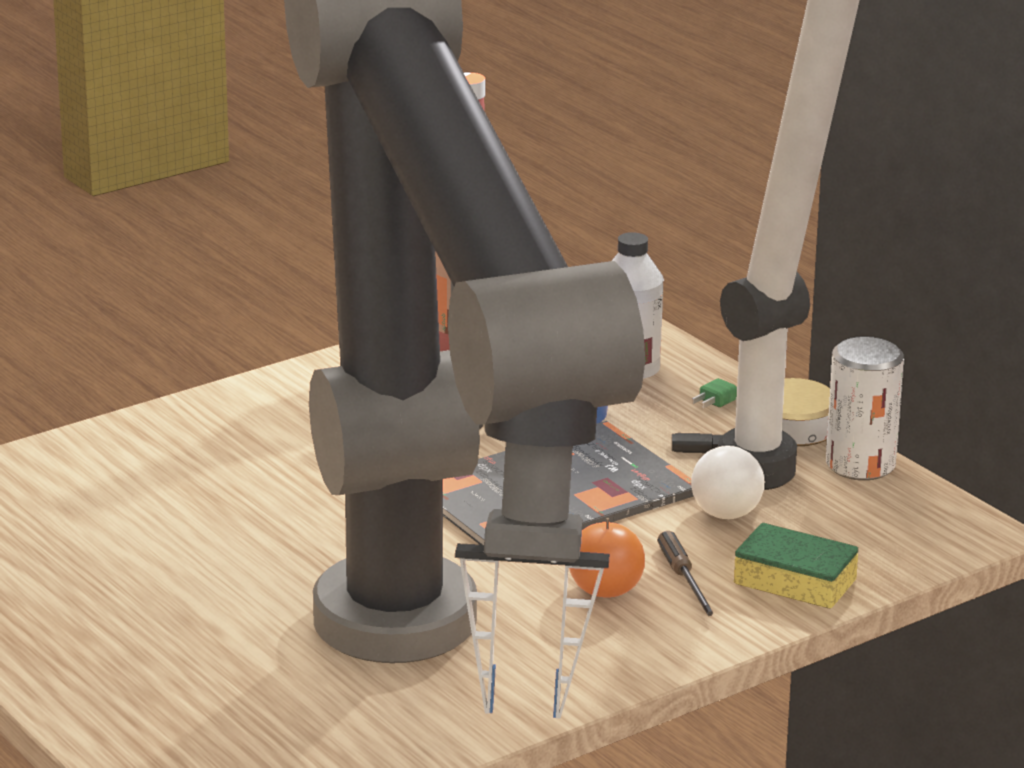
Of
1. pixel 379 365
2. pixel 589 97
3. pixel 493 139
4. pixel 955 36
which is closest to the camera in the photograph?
pixel 493 139

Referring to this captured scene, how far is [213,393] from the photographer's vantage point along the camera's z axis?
3.032 m

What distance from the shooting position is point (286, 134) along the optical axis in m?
6.142

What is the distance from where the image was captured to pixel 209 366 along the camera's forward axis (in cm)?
520.6

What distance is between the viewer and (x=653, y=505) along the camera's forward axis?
282.7 cm

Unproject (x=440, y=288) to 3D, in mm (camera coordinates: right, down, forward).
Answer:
(-71, -95, 3049)

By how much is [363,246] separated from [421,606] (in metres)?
0.330

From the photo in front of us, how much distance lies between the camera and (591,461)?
2892 mm

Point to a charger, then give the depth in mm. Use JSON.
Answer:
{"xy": [716, 393], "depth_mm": 3008}

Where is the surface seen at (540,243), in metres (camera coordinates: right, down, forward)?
(0.021, -0.104, 2.273)

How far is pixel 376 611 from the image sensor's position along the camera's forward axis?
259.3cm

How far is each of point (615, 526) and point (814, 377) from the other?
0.955m

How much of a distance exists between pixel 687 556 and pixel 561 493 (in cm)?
47.4

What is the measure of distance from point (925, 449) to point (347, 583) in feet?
3.392

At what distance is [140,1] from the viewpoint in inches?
226.24

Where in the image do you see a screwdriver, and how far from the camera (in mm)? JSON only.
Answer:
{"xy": [681, 564], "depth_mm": 2711}

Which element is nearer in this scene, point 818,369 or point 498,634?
point 498,634

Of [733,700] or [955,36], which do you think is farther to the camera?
[733,700]

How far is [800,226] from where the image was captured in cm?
274.2
